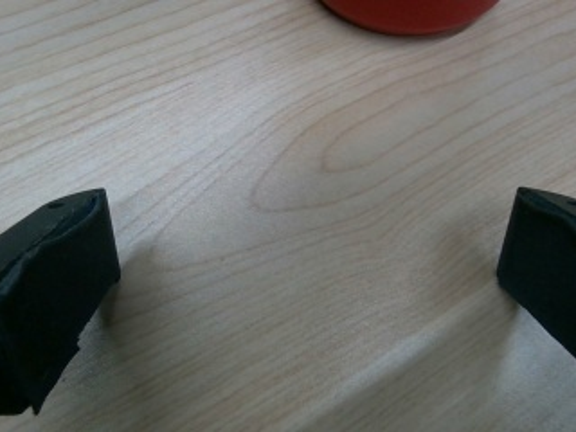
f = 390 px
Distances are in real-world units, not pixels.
distance from pixel (303,305) to pixel (276,125)?
approx. 59 millimetres

How distant is pixel (510,107) from pixel (177,200)?
approx. 117 millimetres

Please give distance of pixel (357,170) from pixel (54,180).
approx. 94 millimetres

depth check: pixel (303,305) beyond pixel (553,126)?
no

depth of pixel (276,125)
approx. 129 millimetres

Pixel (510,107): more than 260 millimetres from the lens or not?
no

